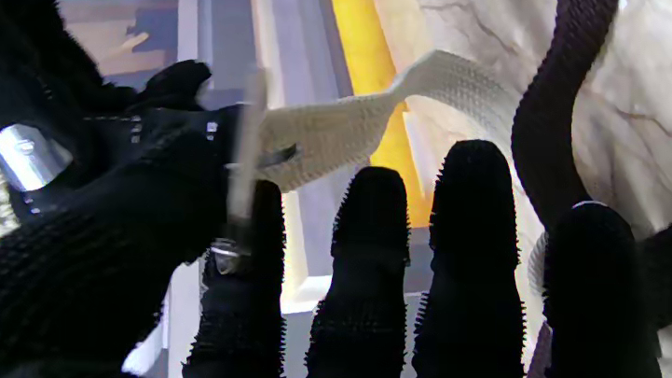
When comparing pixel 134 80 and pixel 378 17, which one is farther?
pixel 378 17

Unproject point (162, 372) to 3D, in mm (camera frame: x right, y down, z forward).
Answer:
(-147, 155, 431)

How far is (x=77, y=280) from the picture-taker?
0.206 ft

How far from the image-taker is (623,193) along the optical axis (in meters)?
0.224

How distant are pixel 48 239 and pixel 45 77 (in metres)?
0.066

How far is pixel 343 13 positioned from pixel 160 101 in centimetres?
57.7

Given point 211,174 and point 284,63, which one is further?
point 284,63

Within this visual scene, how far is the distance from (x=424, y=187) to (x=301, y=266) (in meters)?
0.168

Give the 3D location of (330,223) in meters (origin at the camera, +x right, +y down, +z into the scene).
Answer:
(-0.006, 0.035, 0.526)

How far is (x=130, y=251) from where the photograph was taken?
0.070 meters

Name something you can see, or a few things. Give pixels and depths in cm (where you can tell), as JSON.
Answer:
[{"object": "dark maroon woven belt", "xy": [570, 21], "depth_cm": 19.7}, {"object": "beige woven belt", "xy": [348, 124]}]

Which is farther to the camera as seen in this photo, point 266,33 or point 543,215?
point 266,33

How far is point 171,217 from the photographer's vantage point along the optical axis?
0.254ft

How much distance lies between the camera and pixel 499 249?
0.107m

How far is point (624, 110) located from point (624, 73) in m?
0.016

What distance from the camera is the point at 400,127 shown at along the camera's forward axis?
2.028 ft

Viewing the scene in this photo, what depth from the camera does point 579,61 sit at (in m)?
0.211

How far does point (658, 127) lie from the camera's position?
0.194 m
